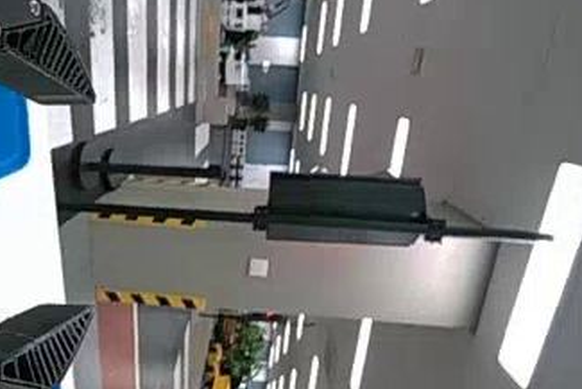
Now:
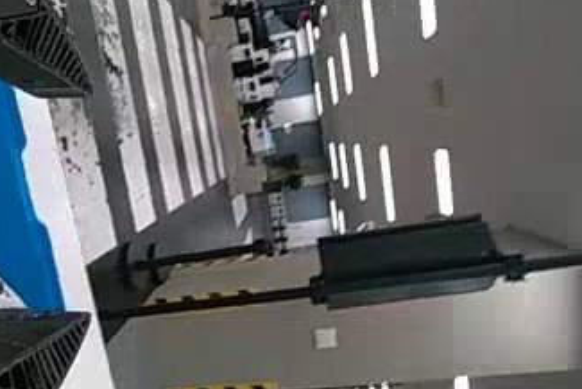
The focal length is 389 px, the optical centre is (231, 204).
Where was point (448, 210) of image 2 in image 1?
[395, 173]
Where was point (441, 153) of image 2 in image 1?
[403, 122]
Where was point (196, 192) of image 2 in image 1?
[161, 109]
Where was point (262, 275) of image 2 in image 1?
[211, 199]
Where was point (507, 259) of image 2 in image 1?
[433, 222]
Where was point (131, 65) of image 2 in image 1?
out of view
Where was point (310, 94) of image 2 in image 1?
[297, 37]
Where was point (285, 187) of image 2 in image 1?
[250, 127]
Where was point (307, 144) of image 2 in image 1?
[281, 88]
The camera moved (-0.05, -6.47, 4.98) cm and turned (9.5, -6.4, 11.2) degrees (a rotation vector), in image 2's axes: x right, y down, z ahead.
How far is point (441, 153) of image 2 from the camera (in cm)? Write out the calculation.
In image 1: (403, 122)
Lens distortion: small
With the camera's turn undone = (403, 122) rotated by (-9.5, 6.4, -11.2) degrees = (438, 148)
Disparity in y = 148 - 153 = -5 px, too small to triangulate
Estimated depth ≈ 407.5 cm
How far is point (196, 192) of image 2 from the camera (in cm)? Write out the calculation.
In image 1: (161, 109)
Lens distortion: small
With the camera's turn undone = (161, 109) rotated by (-9.5, 6.4, -11.2) degrees = (196, 186)
Disparity in y = 186 - 192 = -6 px, too small to triangulate
Estimated depth ≈ 448.2 cm
